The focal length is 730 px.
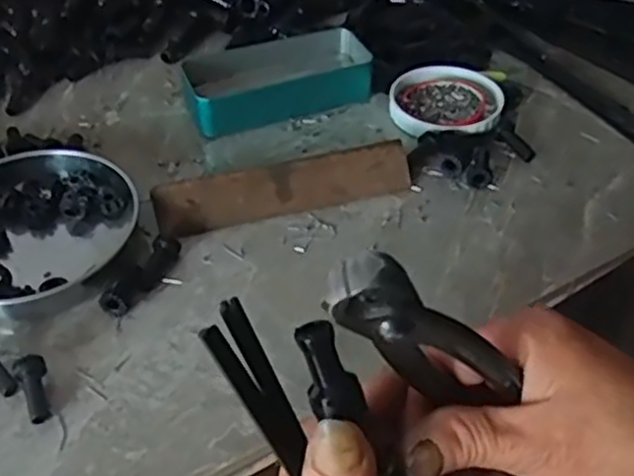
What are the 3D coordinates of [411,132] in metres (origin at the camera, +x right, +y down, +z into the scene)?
(0.076, -0.085, 0.587)

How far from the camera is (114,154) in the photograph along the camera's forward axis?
1.865ft

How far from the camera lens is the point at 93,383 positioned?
413mm

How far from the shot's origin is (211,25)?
27.97 inches

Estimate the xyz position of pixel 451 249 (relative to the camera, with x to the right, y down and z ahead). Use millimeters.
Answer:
(90, 8, 491)

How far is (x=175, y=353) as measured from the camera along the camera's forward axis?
42.9 centimetres

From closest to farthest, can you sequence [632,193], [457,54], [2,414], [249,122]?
[2,414]
[632,193]
[249,122]
[457,54]

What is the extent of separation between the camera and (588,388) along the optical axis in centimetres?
25.4

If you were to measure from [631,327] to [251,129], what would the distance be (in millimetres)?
635

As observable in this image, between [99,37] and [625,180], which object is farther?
[99,37]

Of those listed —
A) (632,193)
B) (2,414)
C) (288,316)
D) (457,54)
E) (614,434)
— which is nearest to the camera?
(614,434)

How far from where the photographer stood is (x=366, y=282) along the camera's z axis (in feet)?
0.69

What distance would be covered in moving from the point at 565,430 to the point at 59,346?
302 millimetres

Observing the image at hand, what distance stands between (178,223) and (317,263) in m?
0.10

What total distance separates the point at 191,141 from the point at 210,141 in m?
0.02

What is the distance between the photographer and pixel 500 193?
53.6 cm

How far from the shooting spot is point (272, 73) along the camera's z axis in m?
0.64

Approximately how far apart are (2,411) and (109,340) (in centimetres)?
7.1

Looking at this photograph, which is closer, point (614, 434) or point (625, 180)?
point (614, 434)

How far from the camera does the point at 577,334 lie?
10.50 inches

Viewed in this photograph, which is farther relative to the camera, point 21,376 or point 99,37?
point 99,37

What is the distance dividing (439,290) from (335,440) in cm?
25.0

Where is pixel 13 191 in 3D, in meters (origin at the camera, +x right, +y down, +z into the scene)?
(-0.217, -0.033, 0.510)
